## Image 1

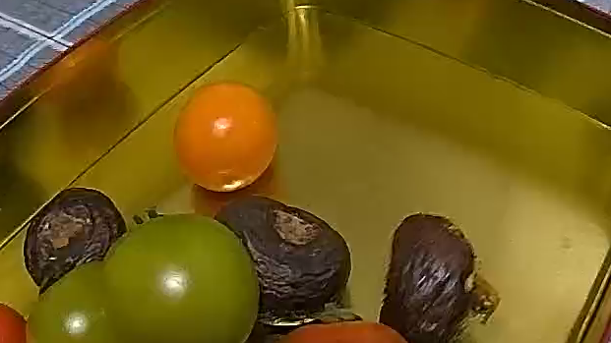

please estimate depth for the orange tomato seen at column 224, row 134 roughly 0.185 m
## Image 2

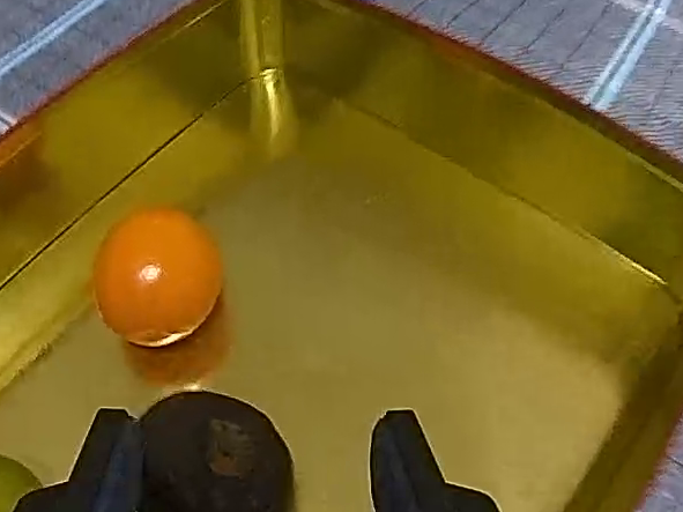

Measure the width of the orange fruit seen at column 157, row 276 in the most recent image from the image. roughly 0.034 m
